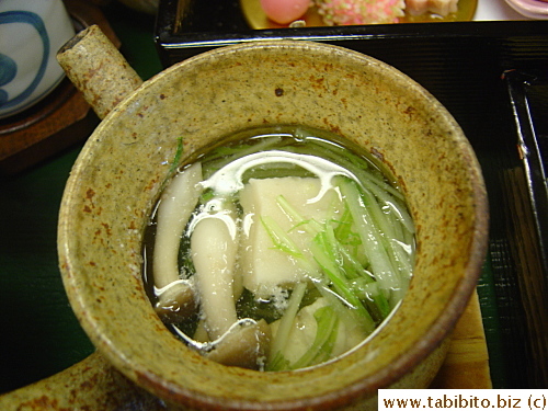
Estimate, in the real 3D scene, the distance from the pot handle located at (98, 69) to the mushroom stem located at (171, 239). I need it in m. Approximately 0.052 meters
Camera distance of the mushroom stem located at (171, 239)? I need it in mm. Approximately 225 millimeters
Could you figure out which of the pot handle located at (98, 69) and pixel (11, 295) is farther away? Pixel (11, 295)
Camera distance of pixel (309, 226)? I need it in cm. Approximately 22.3 centimeters
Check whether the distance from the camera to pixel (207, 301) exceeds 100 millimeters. Yep
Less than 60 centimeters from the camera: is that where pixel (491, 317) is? Yep
